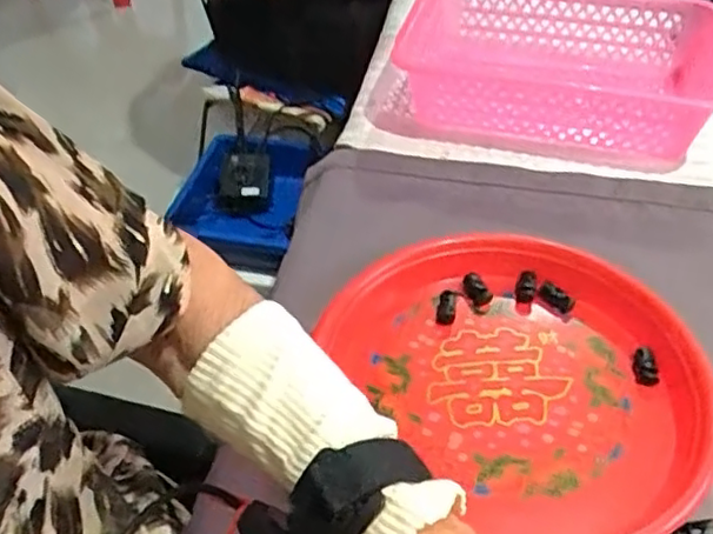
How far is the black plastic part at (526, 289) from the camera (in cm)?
54.7
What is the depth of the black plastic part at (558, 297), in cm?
53.8
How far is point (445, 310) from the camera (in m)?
0.529
